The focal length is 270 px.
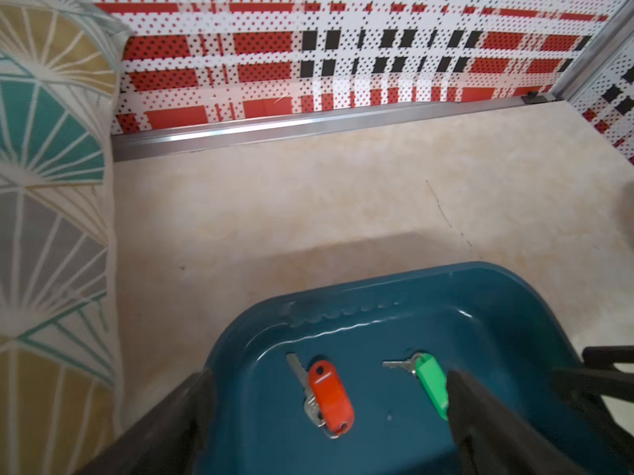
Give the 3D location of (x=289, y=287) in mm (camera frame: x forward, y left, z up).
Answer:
(248, 25, -43)

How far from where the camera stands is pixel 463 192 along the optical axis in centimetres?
32.9

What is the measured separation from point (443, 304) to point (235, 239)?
20.8 cm

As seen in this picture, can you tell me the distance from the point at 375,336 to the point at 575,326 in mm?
212

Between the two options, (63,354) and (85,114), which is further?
(85,114)

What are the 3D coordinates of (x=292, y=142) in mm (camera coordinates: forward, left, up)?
(337, 30, 112)

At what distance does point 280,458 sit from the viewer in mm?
188

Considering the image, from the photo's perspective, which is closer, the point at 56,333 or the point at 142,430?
the point at 142,430

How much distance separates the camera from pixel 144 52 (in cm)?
28.6

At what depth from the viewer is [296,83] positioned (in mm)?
370

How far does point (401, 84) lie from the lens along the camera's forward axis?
16.54 inches

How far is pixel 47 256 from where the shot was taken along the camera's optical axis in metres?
0.139

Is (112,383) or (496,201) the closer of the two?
(112,383)

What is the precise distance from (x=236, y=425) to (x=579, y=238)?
419mm

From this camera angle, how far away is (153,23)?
267 millimetres

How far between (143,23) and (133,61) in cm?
4.1

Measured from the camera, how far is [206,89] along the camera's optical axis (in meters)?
0.339

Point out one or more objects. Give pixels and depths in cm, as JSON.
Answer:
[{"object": "red tag", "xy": [330, 401], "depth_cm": 20.0}]
